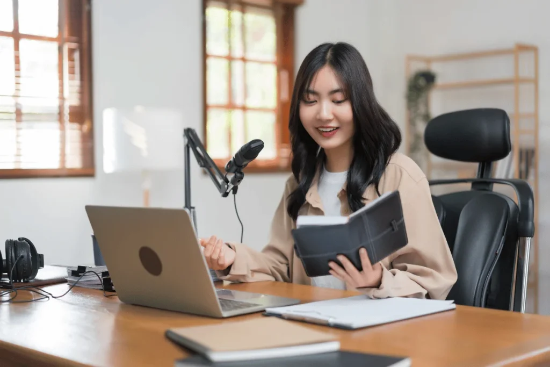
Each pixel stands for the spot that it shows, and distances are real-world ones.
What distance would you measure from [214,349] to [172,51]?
10.1 ft

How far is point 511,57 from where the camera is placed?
4.29 m

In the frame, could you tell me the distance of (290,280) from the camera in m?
1.88

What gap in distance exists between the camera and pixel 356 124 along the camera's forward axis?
1738mm

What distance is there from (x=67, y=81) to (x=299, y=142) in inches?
72.9

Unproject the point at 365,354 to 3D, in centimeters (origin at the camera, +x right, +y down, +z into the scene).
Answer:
(12, 24, 93)

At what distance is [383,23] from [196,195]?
2.03 metres

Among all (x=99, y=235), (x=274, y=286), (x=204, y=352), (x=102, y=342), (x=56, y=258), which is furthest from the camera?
(x=56, y=258)

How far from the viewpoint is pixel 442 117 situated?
2.06m

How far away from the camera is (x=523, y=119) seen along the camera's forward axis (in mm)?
4238

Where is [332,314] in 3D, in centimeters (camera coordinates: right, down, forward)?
(10, 23, 120)

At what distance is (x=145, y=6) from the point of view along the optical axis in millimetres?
3635

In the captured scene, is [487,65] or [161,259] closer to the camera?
[161,259]

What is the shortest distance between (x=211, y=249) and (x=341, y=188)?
399mm

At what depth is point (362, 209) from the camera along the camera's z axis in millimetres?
1216

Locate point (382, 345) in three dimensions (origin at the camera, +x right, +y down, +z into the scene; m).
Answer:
(0.16, 0.25, 1.02)

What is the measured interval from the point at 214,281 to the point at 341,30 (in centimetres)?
329

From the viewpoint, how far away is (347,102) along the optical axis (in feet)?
5.62

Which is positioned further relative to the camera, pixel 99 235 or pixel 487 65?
pixel 487 65

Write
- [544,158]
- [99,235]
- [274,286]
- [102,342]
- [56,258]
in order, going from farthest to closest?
1. [544,158]
2. [56,258]
3. [274,286]
4. [99,235]
5. [102,342]

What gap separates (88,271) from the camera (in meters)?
1.67

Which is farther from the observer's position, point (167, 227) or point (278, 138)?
point (278, 138)

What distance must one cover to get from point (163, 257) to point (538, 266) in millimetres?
3477
